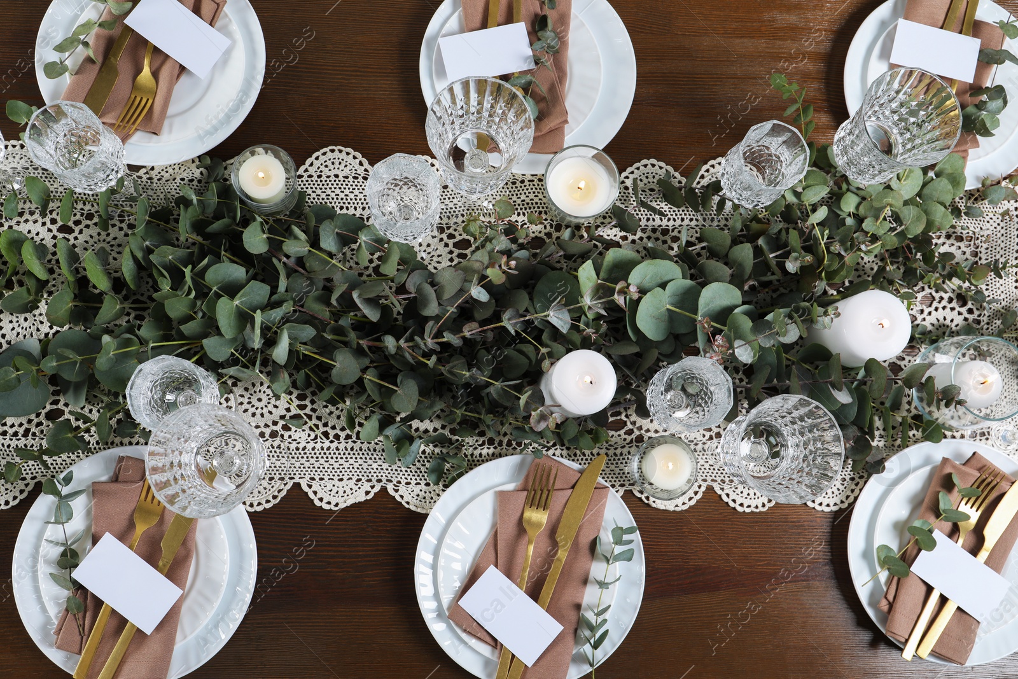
[INFO] the crystal wine glass at (785, 449) width: 0.10 m
[INFO] the white pillar candle at (866, 328) width: 0.06 m
[INFO] the white pillar candle at (866, 328) long side: 0.09 m
[INFO] the gold fork at (964, 531) max extent: 0.21 m
[INFO] estimated depth of the crystal wine glass at (785, 449): 0.70 m
[INFO] the eucalyptus sprig at (65, 545) longest visible dimension: 0.15 m
